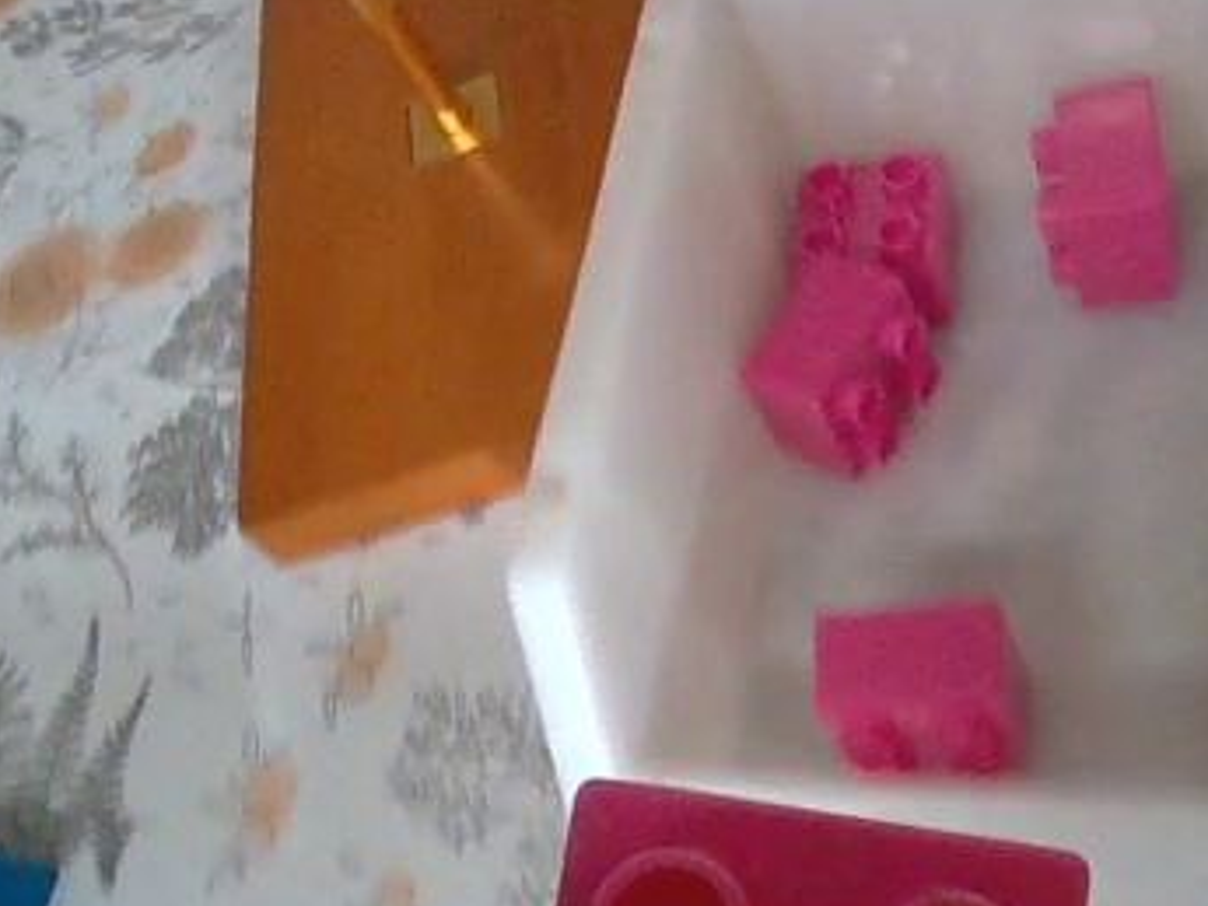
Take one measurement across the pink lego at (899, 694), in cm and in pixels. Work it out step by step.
Real size ~ 3.3 cm
Opposite edges: (816, 702), (1015, 684)
Size in the image = sqrt((1015 - 816)**2 + (702 - 684)**2) = 200 px
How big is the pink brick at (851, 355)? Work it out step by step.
Real size ~ 3.9 cm
Opposite edges: (798, 452), (894, 277)
Size in the image = sqrt((894 - 798)**2 + (452 - 277)**2) = 200 px
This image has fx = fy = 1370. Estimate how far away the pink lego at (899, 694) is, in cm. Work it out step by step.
Distance = focal length * real size / size in the image = 1370 * 3.3 / 200 = 22.6 cm
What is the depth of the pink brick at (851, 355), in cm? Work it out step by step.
Distance = focal length * real size / size in the image = 1370 * 3.9 / 200 = 26.7 cm
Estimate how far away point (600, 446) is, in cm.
21.3
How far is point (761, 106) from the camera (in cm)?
27.7
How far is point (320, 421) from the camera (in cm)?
31.6
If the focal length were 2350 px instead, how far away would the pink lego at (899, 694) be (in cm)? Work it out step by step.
Distance = focal length * real size / size in the image = 2350 * 3.3 / 200 = 38.8 cm
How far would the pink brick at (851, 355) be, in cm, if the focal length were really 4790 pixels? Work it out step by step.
Distance = focal length * real size / size in the image = 4790 * 3.9 / 200 = 93.4 cm
